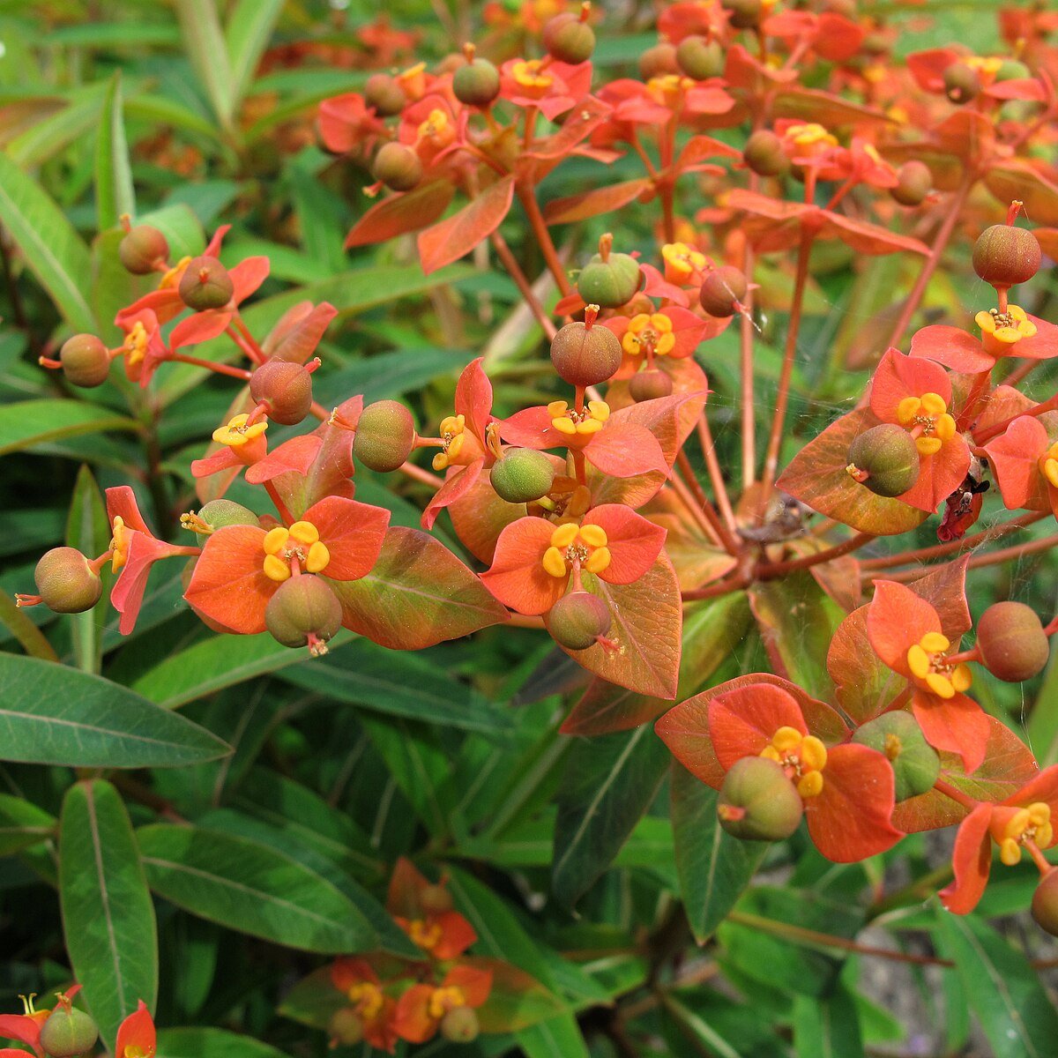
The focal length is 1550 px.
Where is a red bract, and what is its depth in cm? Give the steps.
Position in the image: (800, 752)
Edge pixels: (688, 699), (901, 835)
Size in pixels = sqrt((901 - 688)**2 + (835 - 699)**2) = 253 px
Physical size ~ 1.8 cm
Depth = focal length * physical size / size in pixels = 1550 * 1.8 / 253 = 11.0 cm
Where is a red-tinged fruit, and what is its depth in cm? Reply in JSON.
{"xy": [903, 751], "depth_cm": 10.9}
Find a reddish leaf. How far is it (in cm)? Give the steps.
Position in the image: (417, 596)
Edge pixels: (334, 589), (502, 607)
Size in pixels = sqrt((502 - 334)**2 + (607 - 589)**2) = 169 px
Physical size ~ 1.3 cm
Depth = focal length * physical size / size in pixels = 1550 * 1.3 / 169 = 11.9 cm
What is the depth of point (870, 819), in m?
0.11
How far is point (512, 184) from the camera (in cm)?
15.0
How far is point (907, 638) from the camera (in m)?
0.11
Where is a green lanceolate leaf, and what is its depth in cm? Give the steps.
Position in the image: (106, 905)
Edge pixels: (89, 783), (112, 1047)
Size in pixels = sqrt((112 - 89)**2 + (1047 - 783)**2) = 265 px
Physical size ~ 2.5 cm
Depth = focal length * physical size / size in pixels = 1550 * 2.5 / 265 = 14.6 cm
